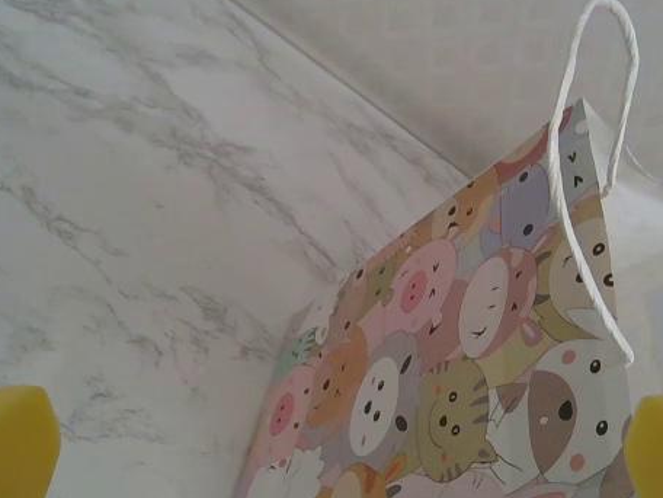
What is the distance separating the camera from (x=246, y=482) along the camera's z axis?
0.35 m

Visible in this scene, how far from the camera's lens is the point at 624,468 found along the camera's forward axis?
15.5 centimetres

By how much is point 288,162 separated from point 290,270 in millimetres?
113

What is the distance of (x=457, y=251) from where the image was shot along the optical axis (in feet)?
0.94

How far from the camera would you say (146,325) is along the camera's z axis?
37.5 centimetres

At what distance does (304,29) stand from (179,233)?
12.46 inches

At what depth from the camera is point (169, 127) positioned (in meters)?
0.46

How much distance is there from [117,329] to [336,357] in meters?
0.14

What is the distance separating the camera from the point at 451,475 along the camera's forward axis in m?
0.21

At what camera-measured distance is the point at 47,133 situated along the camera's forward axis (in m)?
0.40

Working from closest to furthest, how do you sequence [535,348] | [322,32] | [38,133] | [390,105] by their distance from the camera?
1. [535,348]
2. [38,133]
3. [322,32]
4. [390,105]

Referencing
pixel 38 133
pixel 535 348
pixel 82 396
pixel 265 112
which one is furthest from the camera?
pixel 265 112

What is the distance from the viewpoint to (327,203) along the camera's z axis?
0.53 metres

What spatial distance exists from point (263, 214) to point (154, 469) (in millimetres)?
219

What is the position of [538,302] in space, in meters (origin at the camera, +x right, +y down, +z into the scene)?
(0.080, 0.020, 0.217)

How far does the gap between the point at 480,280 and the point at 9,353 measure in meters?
0.26

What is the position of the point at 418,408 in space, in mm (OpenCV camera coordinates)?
(38, 69, 247)

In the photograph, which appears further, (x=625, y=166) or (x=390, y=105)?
(x=390, y=105)

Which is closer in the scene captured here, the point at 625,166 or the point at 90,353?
the point at 625,166

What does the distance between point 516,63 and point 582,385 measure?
504 millimetres

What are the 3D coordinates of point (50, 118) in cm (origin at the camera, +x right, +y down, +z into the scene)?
(-20.1, -9.3, 40.3)

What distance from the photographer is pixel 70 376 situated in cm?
33.4

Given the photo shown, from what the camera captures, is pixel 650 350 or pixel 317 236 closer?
pixel 650 350
